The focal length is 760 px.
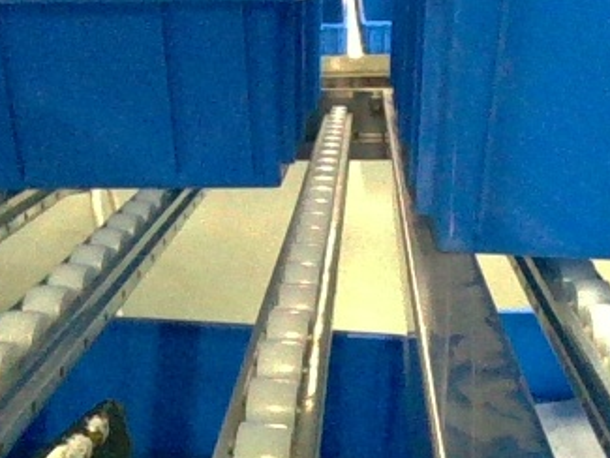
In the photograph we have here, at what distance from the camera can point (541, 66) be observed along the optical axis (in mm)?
376

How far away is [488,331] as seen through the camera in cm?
32.7

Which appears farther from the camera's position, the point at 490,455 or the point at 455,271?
the point at 455,271

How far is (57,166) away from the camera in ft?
2.176

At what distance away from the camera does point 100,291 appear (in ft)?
1.641

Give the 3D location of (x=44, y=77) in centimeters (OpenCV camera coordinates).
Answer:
(-20.9, -12.2, 63.8)

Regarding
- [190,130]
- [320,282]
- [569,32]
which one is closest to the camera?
[569,32]

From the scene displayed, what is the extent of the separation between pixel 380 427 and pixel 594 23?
593mm

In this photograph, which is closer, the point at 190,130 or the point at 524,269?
the point at 524,269

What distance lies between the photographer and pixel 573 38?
1.212ft

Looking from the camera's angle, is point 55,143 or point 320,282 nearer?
point 320,282

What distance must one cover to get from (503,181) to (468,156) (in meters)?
0.024

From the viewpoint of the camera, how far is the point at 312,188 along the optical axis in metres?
0.662

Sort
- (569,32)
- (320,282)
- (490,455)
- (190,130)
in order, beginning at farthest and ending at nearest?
(190,130) > (320,282) > (569,32) > (490,455)

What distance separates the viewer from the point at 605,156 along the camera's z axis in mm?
389

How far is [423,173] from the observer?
1.436ft

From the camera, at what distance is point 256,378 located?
0.360m

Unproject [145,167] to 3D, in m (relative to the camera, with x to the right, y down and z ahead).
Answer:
(-0.134, -0.052, 0.662)

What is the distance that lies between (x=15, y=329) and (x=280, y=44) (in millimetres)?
329

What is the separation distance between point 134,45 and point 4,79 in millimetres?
110

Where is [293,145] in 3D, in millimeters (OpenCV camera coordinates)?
(-9, -75, 690)

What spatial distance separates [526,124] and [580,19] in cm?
5.8

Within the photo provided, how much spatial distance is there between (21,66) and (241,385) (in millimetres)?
396
